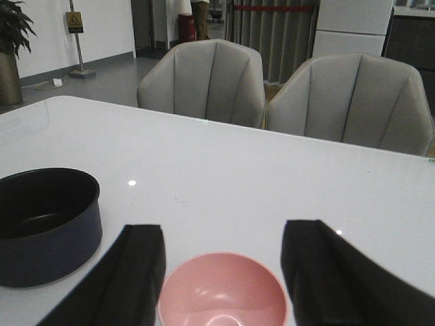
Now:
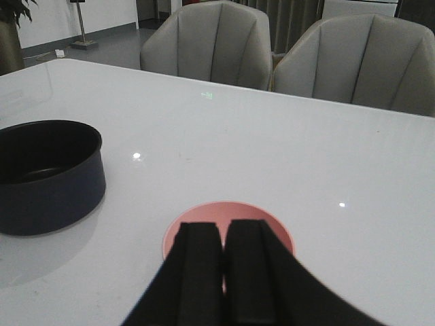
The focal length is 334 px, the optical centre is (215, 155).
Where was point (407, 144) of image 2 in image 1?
[396, 185]
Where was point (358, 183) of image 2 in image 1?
[349, 227]
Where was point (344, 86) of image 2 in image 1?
[335, 123]
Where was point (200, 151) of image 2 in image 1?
[196, 193]
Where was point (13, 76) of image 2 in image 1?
[13, 114]
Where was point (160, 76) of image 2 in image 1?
[156, 113]
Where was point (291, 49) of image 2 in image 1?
[284, 86]
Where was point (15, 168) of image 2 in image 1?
[13, 215]
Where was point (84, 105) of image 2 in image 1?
[82, 145]
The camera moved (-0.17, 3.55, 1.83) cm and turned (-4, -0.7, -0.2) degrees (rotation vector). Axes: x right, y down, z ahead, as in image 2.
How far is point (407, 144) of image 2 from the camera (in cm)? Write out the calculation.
In image 1: (396, 185)
Lens distortion: small
Without the rotation = (396, 185) rotated by (4, 0.7, 0.2) degrees = (401, 162)
Disparity in y = 162 - 144 = 18 px
Pixels from centre = 162 - 155 = 7 px
Depth = (focal length * move down - pixels from centre * move ahead) / disparity = (334 * 3.55 - 7 * 1.83) / 18 = (1185.7 - 12.81) / 18 = 1172.89 / 18 = 65.2 cm
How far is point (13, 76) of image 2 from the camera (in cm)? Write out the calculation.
In image 1: (13, 114)
Lens distortion: small
Without the rotation = (13, 114) rotated by (4, 0.7, 0.2) degrees = (17, 90)
Disparity in y = 90 - 76 = 14 px
Pixels from centre = 90 - 155 = -65 px
Depth = (focal length * move down - pixels from centre * move ahead) / disparity = (334 * 3.55 - (-65) * 1.83) / 14 = (1185.7 - (-118.95)) / 14 = 1304.65 / 14 = 93.2 cm
